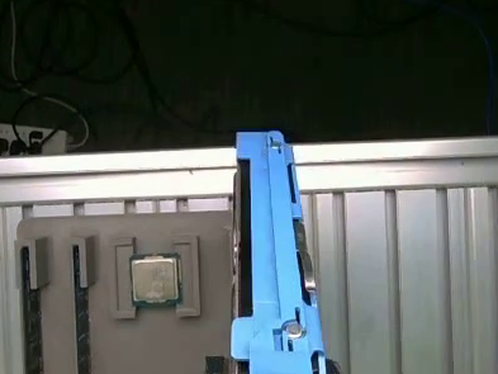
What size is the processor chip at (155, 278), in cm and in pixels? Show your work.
Actual size ≈ 3.6 cm
Opposite edges: (155, 255), (155, 304)
Apparent size = 304 − 255 = 49 px
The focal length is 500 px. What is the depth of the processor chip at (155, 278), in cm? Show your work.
Depth = focal length × actual size / apparent size = 500 × 3.6 / 49 = 36.7 cm
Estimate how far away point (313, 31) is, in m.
1.21
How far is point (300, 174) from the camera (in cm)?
38.6
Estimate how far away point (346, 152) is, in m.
0.39
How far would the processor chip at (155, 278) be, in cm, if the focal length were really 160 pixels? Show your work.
Depth = focal length × actual size / apparent size = 160 × 3.6 / 49 = 11.8 cm
